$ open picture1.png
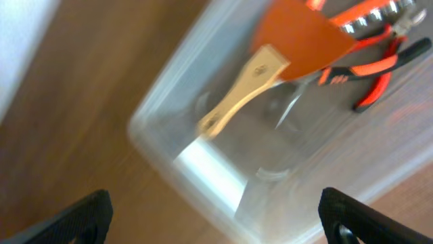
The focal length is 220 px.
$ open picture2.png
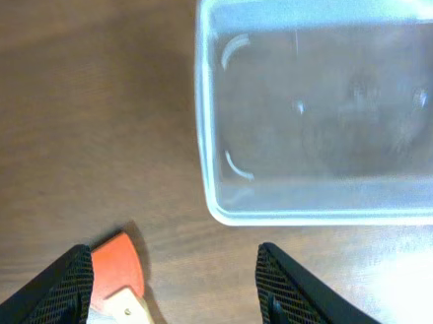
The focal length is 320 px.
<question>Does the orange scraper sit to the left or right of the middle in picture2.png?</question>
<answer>left</answer>
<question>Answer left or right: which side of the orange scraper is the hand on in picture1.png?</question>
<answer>left</answer>
